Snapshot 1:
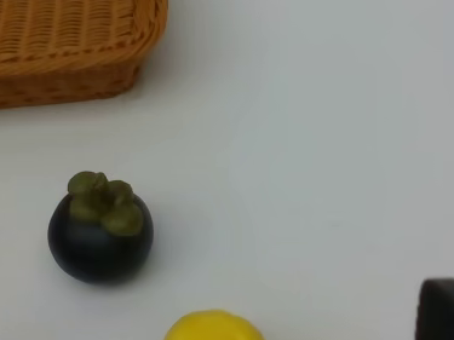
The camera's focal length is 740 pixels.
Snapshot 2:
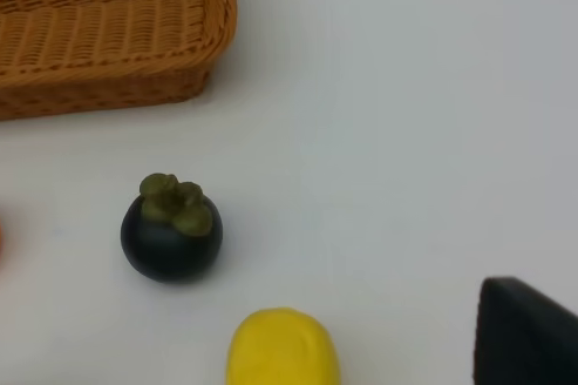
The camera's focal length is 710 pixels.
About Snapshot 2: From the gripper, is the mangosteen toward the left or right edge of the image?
left
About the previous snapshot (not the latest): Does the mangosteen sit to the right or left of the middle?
left
